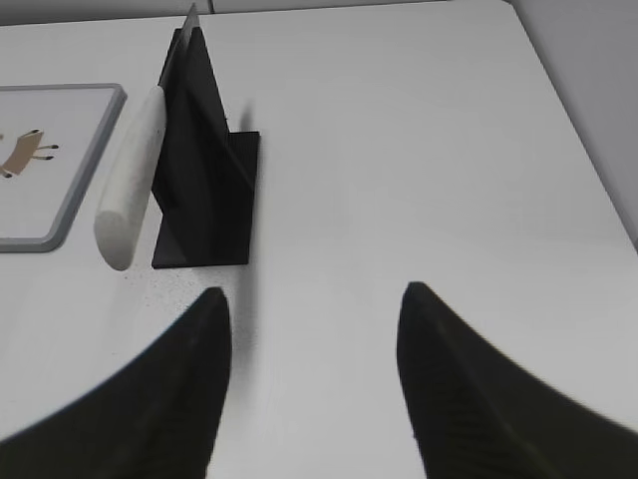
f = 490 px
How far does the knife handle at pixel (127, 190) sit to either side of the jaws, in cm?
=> 9.5 centimeters to the left
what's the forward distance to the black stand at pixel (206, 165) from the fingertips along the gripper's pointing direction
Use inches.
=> About 10.8 inches
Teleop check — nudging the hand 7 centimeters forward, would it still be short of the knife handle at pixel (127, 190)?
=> Yep
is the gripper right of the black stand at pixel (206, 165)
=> Yep
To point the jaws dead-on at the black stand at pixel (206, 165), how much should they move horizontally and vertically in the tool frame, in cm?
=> 8.2 centimeters to the left / 4.7 centimeters down
